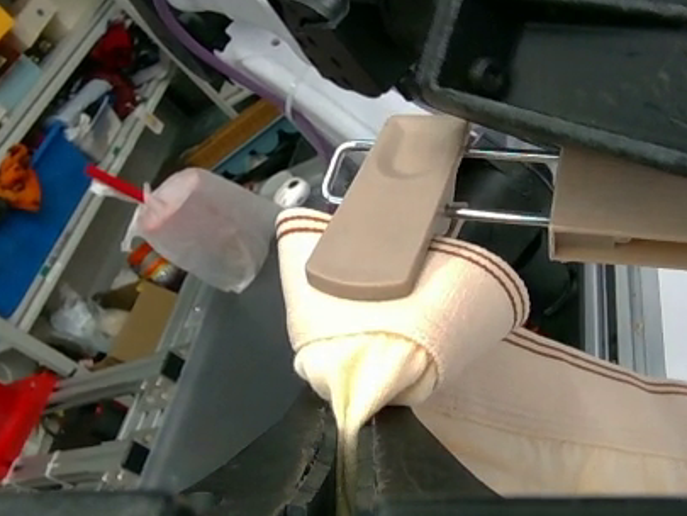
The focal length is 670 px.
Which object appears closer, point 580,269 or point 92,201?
point 580,269

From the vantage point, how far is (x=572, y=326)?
0.49m

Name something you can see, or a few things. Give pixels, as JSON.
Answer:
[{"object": "underwear", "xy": [582, 415]}]

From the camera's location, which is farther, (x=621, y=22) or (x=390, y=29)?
(x=390, y=29)

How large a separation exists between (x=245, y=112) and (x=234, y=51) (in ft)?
6.30

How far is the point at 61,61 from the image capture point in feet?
7.06

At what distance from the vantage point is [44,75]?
2.12 m

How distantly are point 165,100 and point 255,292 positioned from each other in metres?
2.00

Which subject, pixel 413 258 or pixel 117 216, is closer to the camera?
pixel 413 258

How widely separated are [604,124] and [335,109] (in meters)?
0.37

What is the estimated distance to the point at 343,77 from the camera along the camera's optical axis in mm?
310

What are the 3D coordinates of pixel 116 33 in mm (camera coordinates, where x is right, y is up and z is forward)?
(-783, 775, 2381)

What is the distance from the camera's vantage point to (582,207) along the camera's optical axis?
0.13 meters

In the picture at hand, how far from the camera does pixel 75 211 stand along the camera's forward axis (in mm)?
2082

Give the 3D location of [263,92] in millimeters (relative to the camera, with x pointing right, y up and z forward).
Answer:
(-58, 121, 499)

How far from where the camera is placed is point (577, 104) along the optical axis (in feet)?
0.37

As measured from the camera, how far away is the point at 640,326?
46.0cm

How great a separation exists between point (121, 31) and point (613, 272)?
2.26m
